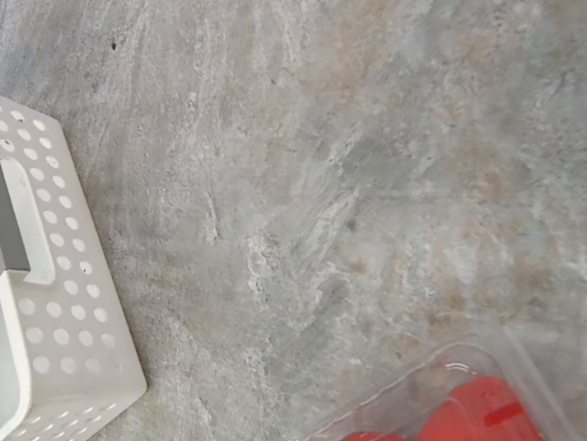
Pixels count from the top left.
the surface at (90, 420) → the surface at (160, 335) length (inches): 2.3
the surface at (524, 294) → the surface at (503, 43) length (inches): 3.4
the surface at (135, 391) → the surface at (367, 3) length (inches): 8.2
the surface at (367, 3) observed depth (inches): 10.3
